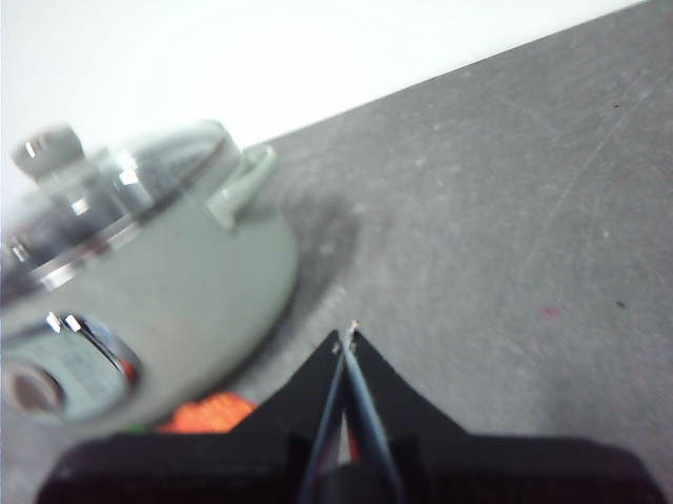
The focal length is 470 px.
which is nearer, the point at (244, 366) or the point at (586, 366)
point at (586, 366)
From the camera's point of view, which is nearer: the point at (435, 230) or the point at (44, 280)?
point at (44, 280)
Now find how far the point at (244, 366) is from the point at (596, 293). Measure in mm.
245
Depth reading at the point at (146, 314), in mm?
290
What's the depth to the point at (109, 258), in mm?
274
